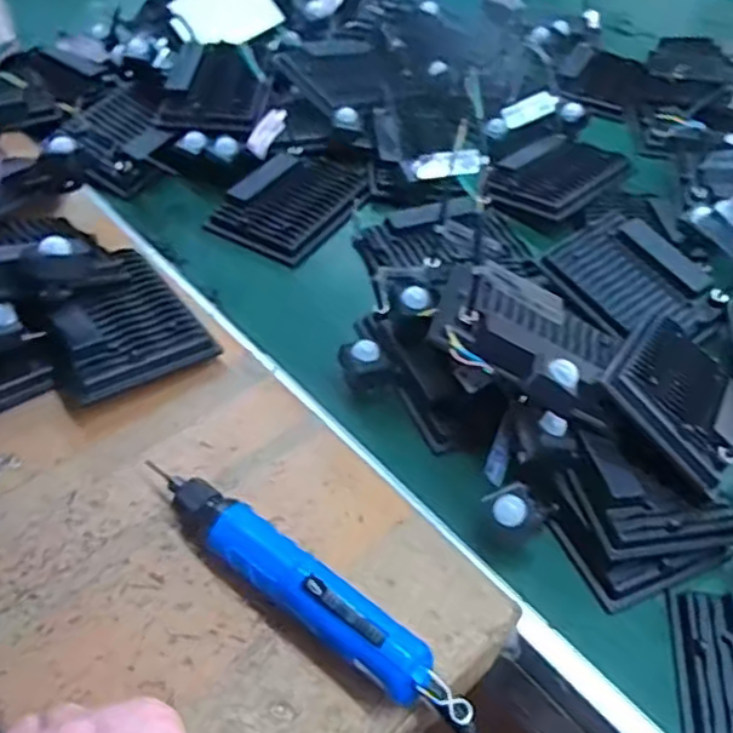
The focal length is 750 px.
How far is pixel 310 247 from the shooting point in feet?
2.80

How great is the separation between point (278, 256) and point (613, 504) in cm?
44.4

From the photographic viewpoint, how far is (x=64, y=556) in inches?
22.13

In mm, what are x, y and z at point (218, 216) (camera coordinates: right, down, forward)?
(-170, -174, 874)

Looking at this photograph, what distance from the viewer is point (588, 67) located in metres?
1.20

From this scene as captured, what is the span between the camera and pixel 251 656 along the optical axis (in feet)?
1.69

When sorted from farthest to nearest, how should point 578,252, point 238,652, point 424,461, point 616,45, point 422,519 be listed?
point 616,45, point 578,252, point 424,461, point 422,519, point 238,652

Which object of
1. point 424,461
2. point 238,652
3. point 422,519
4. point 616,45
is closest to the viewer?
point 238,652

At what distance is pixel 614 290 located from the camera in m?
0.82

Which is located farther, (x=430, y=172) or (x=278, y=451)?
(x=430, y=172)

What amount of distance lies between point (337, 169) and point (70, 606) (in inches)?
24.81

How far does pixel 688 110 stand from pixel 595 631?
803 mm

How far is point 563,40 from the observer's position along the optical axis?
118.7 cm

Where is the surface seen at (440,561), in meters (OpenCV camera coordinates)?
(0.057, 0.148, 0.570)

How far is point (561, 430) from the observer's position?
1.929 ft

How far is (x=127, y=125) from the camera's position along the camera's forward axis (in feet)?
3.14

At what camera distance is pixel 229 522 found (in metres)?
0.54

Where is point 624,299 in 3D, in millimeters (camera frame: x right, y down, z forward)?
(281, -72, 810)

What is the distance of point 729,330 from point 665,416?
0.23 metres

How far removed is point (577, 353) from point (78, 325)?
0.43 metres

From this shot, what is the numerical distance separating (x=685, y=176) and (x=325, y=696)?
0.76 m

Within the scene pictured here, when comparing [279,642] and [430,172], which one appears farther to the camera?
[430,172]
